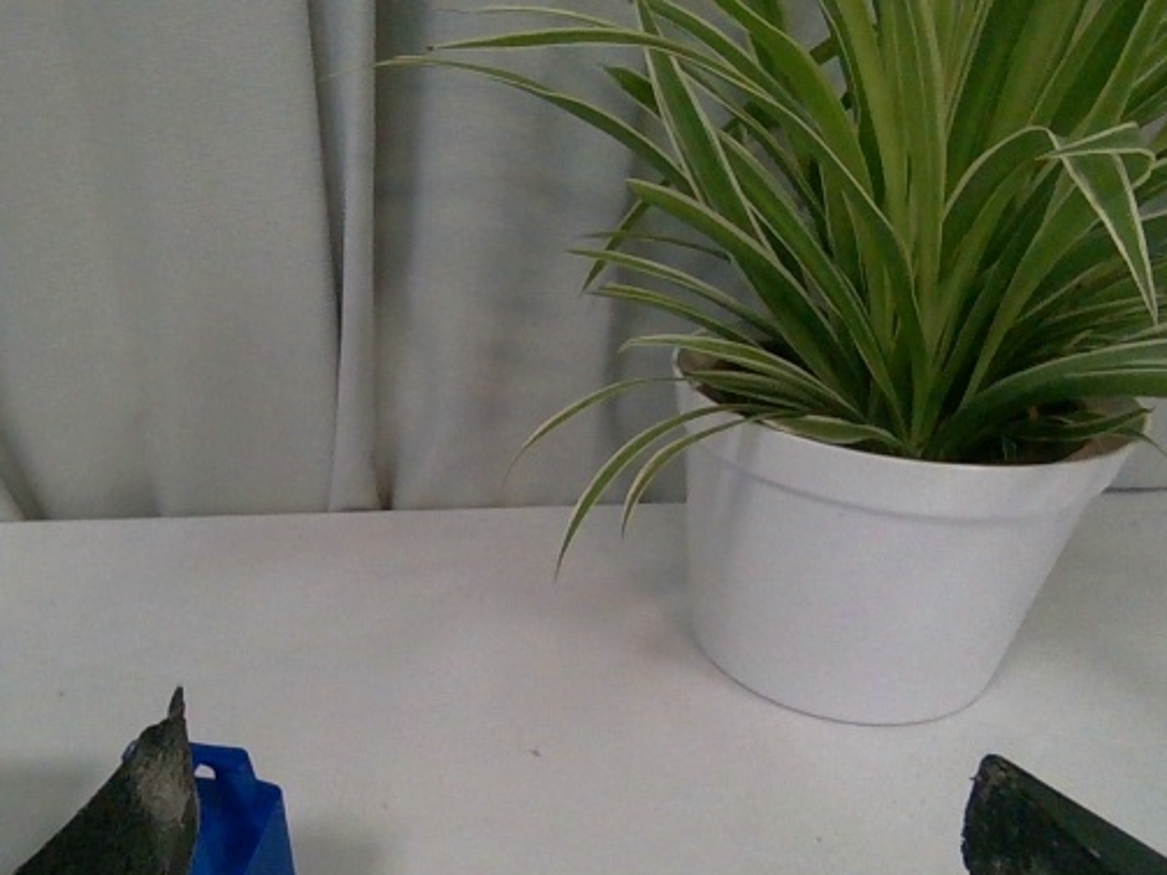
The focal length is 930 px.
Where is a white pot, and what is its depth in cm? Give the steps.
Pixel: (882, 569)
Edges: (687, 569), (1039, 586)
Apparent size = √((1039 − 687)² + (586 − 569)²) = 352 px
Actual size ≈ 14.1 cm
Depth = focal length × actual size / apparent size = 930 × 14.1 / 352 = 37.3 cm
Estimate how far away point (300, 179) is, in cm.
42.9
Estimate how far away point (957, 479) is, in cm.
31.1
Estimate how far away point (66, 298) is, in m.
0.47
